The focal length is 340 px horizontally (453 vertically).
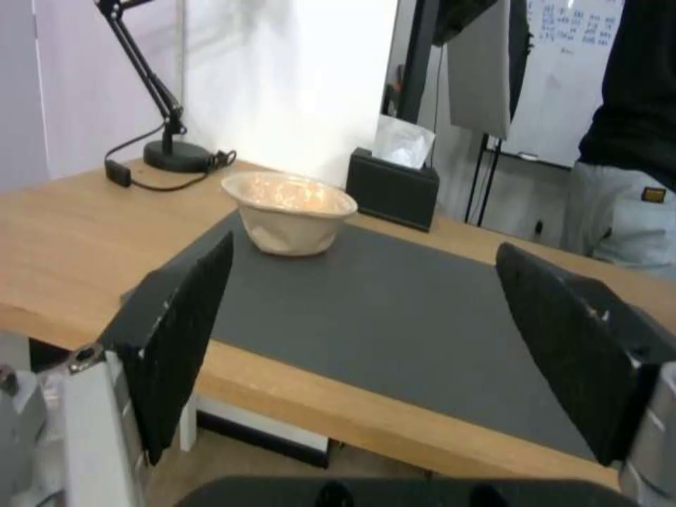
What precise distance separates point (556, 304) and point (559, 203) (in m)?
3.222

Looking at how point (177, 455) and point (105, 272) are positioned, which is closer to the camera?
point (105, 272)

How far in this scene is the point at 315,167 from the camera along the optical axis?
929 millimetres

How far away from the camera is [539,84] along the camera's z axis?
242.6 centimetres

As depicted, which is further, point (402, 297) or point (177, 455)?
point (177, 455)

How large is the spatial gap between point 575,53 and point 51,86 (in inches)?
113.87

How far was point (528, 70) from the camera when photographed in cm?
242.0

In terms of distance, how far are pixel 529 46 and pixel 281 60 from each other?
5.267 ft

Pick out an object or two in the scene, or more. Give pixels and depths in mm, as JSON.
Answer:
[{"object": "bowl", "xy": [289, 220], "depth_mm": 483}]

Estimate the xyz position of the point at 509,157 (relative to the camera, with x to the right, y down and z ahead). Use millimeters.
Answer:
(1338, -569, 2614)

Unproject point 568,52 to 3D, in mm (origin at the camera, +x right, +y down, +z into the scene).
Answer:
(1610, -1055, 2329)

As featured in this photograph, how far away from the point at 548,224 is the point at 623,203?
6.508 ft

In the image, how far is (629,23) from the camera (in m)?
1.057

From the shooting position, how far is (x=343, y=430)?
31.3 cm

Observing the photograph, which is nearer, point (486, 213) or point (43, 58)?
point (43, 58)

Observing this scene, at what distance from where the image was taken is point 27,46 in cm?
88.7

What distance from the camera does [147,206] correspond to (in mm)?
578

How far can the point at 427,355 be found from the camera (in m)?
0.400
